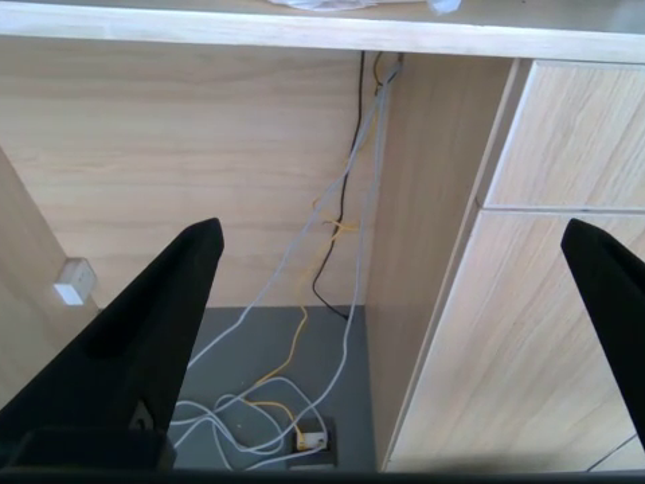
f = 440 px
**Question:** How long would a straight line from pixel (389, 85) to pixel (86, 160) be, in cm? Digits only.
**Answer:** 60.9

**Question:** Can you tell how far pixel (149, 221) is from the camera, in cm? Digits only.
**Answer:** 105.2

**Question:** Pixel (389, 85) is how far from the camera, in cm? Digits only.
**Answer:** 76.5

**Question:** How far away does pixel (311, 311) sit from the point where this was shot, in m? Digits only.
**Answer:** 1.235

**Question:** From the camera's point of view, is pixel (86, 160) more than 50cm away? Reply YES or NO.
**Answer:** YES

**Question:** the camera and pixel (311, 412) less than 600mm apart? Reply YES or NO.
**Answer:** NO

